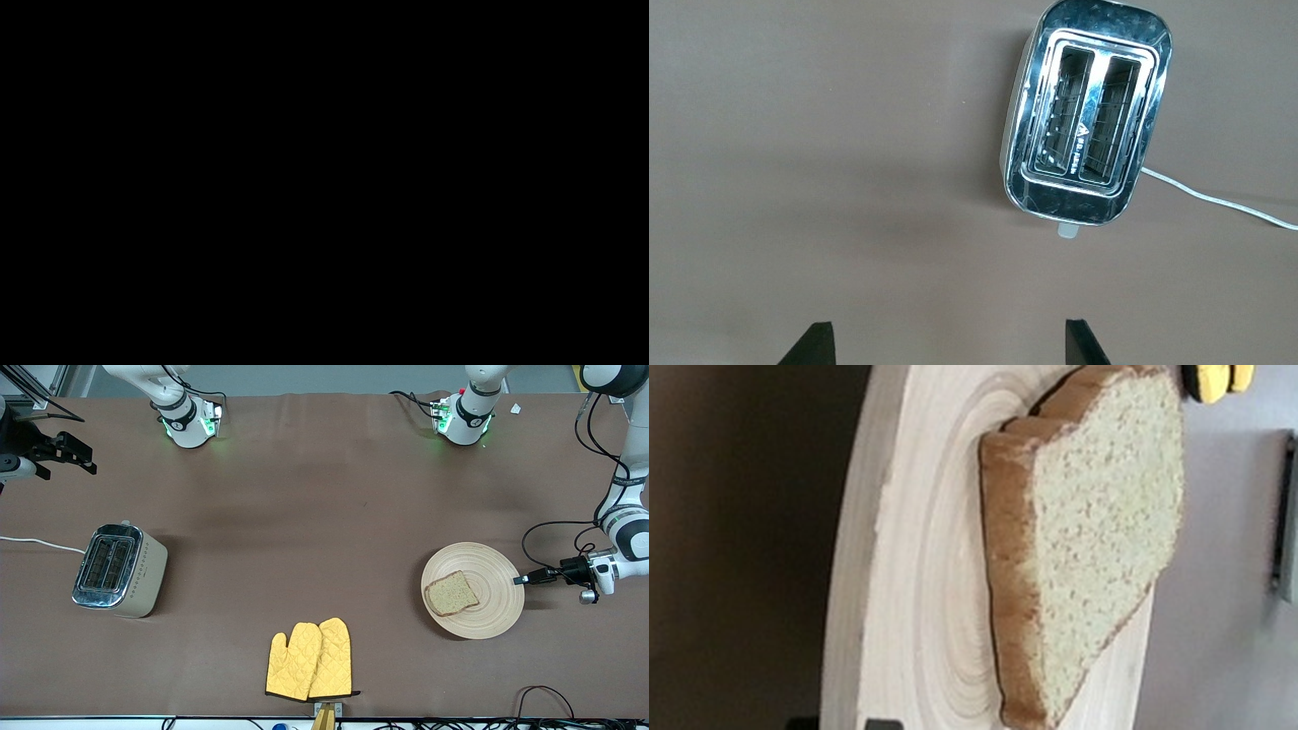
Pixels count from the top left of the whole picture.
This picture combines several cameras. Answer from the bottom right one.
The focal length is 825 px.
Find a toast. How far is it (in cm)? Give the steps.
Position in the image: (1089, 529)
Edges: (1080, 366), (1080, 688)
Span in the image = 688 - 366 = 322 px
True span: about 12.2 cm
Distance from the camera = focal length * true span / span in the image = 825 * 12.2 / 322 = 31.3 cm
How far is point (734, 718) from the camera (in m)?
0.237
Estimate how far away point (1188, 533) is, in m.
0.687
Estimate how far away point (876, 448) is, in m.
0.148
